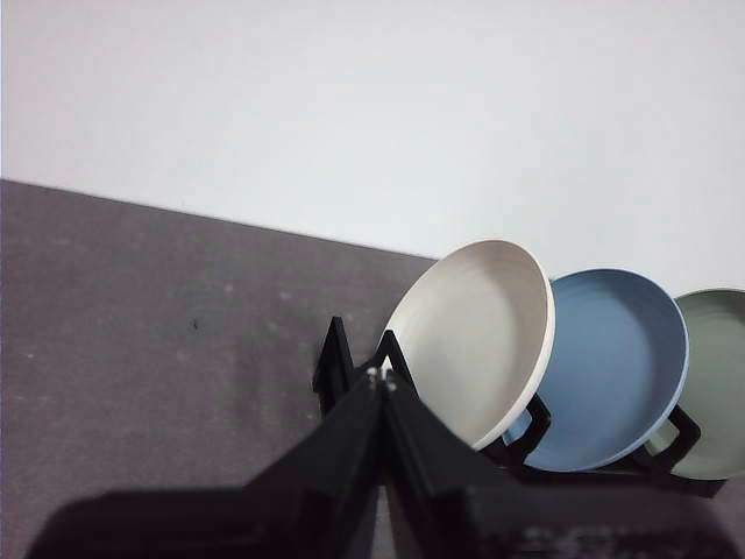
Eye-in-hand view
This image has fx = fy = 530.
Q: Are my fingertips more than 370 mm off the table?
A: No.
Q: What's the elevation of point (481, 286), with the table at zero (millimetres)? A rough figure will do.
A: It's 136 mm up.
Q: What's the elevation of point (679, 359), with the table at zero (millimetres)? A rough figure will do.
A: Its height is 156 mm.
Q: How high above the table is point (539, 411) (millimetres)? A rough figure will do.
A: It's 72 mm up.
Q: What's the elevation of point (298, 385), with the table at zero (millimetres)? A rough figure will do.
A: It's 0 mm up.
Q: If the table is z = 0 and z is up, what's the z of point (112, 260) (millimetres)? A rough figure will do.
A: Its height is 0 mm.
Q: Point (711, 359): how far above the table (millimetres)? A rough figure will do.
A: Its height is 114 mm.
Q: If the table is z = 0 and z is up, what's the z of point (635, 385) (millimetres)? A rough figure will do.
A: Its height is 117 mm.
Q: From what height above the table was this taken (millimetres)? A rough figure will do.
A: It's 319 mm up.
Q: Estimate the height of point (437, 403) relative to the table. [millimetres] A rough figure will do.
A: It's 49 mm up.
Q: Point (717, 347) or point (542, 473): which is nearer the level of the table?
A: It's point (542, 473).
